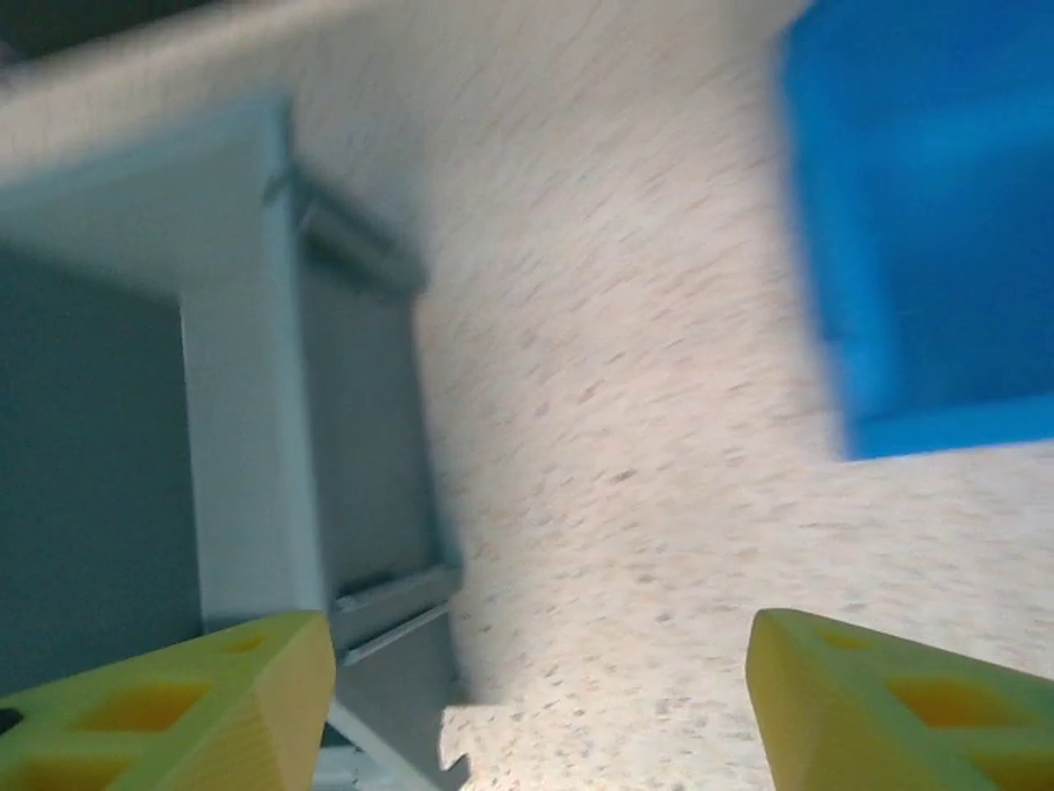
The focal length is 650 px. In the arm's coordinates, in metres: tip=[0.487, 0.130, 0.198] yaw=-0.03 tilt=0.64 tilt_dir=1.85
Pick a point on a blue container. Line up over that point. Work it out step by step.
Blue container: at (919, 99)
Where the gripper would land: (638, 544)
Error right in the image: about 0.120 m
Error up in the image: about 0.176 m
Image right, in the arm's axes = (cos(yaw), sin(yaw)) = (cos(-0.03), sin(-0.03)) = (1.000, -0.030)
Image up, in the arm's axes = (-sin(yaw), cos(yaw)) = (0.030, 1.000)
Move = error right * image right + error up * image up = 0.120 * (1.000, -0.030) + 0.176 * (0.030, 1.000) = (0.125, 0.172) m
New position = tip + move = (0.487, 0.130) + (0.125, 0.172) = (0.612, 0.302) m
Distance to move = sqrt(0.125^2 + 0.172^2) = 0.213 m
Already lined up (within 0.02 m)? 0.213 >= 0.02, so no
